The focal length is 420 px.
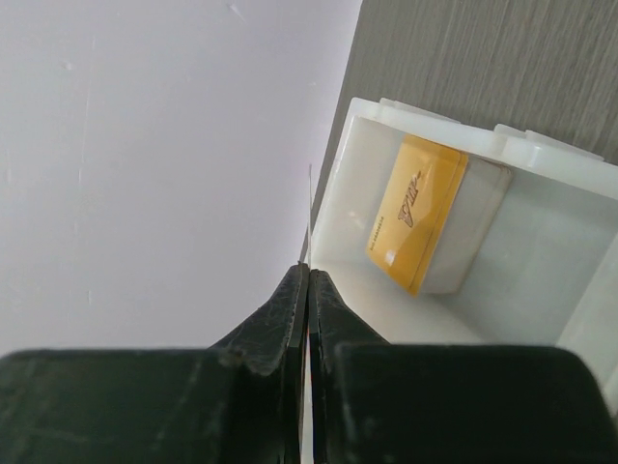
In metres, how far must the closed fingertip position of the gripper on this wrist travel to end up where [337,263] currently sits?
0.14

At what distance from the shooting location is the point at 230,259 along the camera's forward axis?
0.48m

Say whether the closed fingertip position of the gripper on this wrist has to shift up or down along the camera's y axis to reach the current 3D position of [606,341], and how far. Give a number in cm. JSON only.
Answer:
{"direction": "down", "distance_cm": 2.3}

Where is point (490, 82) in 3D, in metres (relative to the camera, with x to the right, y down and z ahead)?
(0.116, -0.095, 0.263)

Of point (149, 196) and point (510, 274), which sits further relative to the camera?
point (149, 196)

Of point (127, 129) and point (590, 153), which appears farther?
point (127, 129)

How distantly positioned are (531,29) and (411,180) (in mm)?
111

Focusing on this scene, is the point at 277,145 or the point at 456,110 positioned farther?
the point at 277,145

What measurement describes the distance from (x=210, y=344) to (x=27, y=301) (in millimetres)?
199

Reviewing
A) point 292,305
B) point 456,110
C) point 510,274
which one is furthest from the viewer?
point 456,110

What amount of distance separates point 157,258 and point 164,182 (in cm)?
8.4

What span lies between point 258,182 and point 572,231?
12.84 inches

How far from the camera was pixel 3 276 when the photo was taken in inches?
15.98

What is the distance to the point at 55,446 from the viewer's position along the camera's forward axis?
0.098 ft

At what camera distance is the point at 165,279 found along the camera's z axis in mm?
465

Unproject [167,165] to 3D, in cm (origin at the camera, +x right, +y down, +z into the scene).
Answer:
(-14.4, -6.7, 42.7)

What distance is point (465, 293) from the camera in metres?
0.26

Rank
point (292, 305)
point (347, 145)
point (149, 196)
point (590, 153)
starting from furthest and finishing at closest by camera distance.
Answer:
1. point (149, 196)
2. point (347, 145)
3. point (590, 153)
4. point (292, 305)

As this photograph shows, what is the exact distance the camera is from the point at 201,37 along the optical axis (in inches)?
15.67

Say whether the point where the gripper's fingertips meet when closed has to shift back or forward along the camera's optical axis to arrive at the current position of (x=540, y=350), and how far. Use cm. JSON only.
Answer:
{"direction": "back", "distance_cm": 11.5}

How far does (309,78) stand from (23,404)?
1.490ft

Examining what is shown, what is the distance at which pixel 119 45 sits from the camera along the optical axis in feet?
1.24

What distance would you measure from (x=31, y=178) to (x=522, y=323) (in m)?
0.42

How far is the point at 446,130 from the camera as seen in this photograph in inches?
7.14

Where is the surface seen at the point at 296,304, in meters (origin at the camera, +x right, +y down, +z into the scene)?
(-0.003, 0.019, 0.107)

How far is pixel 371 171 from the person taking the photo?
0.27 m

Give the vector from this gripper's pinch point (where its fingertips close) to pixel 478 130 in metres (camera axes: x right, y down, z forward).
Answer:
(0.069, -0.058, 0.017)
